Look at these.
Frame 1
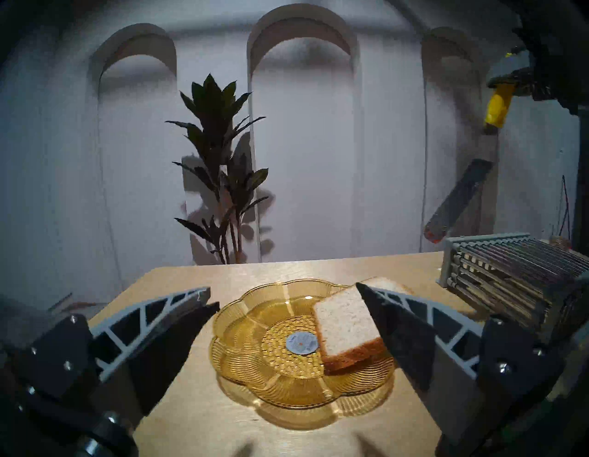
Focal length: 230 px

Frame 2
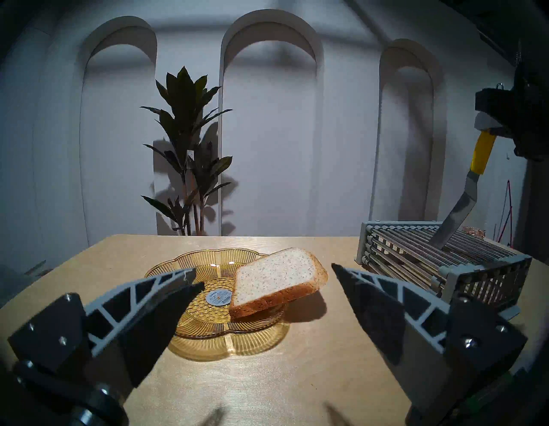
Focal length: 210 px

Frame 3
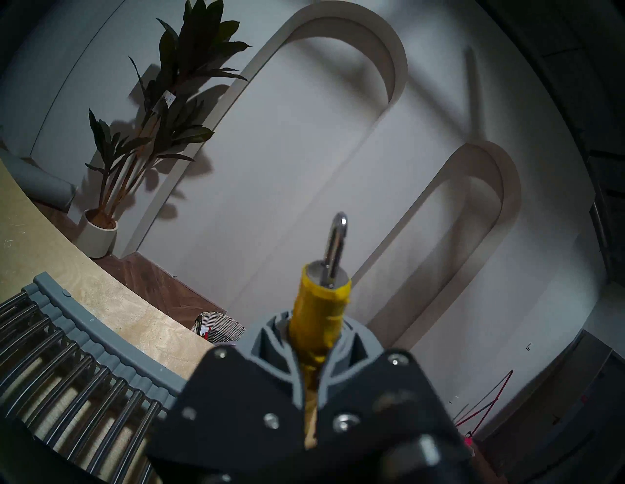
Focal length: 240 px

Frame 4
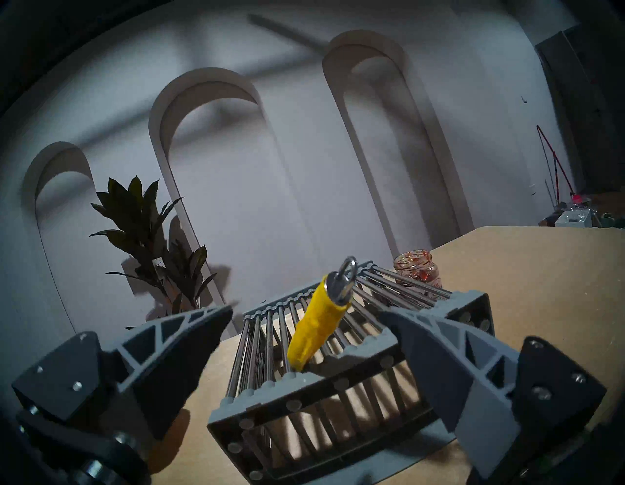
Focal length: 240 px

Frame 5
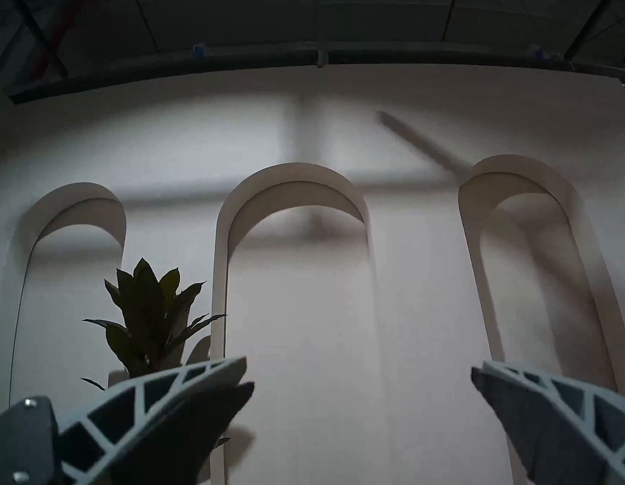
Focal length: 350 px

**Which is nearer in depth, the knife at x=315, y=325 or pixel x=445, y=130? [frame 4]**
The knife at x=315, y=325

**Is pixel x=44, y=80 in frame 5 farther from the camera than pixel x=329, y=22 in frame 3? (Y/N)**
Y

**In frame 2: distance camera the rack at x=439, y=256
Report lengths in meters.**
0.26 m

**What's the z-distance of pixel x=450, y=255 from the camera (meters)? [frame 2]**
0.26 m

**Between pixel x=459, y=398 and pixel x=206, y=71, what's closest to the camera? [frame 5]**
Pixel x=459, y=398

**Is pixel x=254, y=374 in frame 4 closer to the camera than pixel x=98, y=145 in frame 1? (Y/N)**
Y

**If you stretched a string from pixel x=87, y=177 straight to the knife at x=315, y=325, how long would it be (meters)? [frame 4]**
2.27 m

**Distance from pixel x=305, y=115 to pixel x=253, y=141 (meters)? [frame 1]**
0.45 m

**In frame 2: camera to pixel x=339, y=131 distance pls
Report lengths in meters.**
1.60 m

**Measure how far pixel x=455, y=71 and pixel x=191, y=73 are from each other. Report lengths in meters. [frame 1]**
2.16 m

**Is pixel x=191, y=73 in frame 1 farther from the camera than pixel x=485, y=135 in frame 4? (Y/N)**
N

